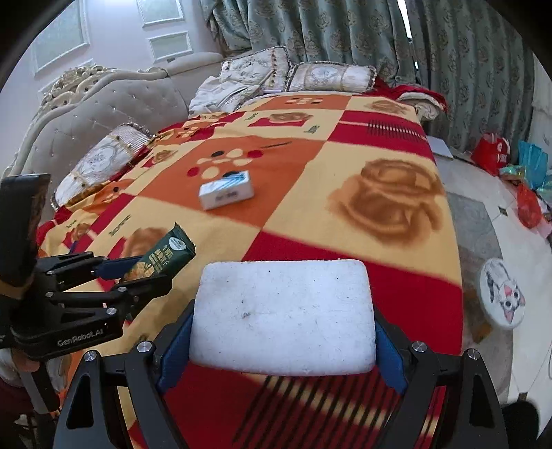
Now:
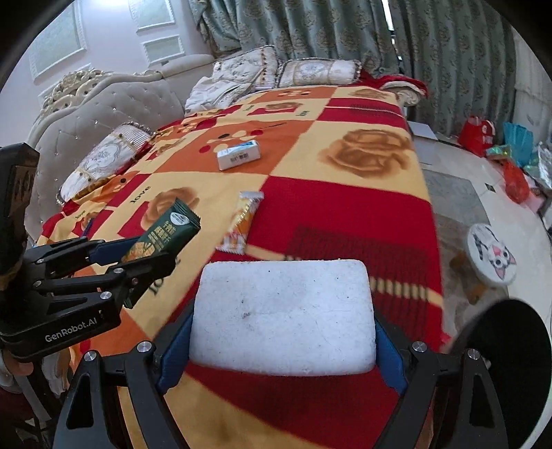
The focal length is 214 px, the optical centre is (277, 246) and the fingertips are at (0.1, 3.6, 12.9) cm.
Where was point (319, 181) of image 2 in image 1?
[326, 247]
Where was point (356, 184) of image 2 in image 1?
[374, 256]
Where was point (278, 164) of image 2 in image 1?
[274, 210]
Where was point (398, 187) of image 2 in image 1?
[427, 262]
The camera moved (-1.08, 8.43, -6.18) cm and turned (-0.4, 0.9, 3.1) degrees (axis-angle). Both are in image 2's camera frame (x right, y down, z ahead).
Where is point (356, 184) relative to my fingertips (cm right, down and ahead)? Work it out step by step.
In image 1: (374, 256)
Lens distortion: too large to triangulate
Depth by eye ≈ 25.5 cm
Right of the camera ≈ 10.2 cm
Down from the camera ≈ -8.0 cm
Offset = (right, down, depth) - fingertips = (10.2, -8.0, 25.5) - (0.1, 3.6, 12.9) = (10.1, -11.6, 12.6) cm
Would closing now pinch that exact spot? no
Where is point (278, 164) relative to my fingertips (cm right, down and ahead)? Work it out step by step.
In image 1: (274, 210)
Lens distortion: too large to triangulate
Depth by eye ≈ 32.0 cm
Right of the camera ≈ 0.1 cm
Down from the camera ≈ -12.9 cm
Offset = (right, down, depth) - fingertips = (0.1, -12.9, 32.0) - (0.1, 3.6, 12.9) = (0.0, -16.5, 19.1) cm
Would closing now pinch that exact spot? no
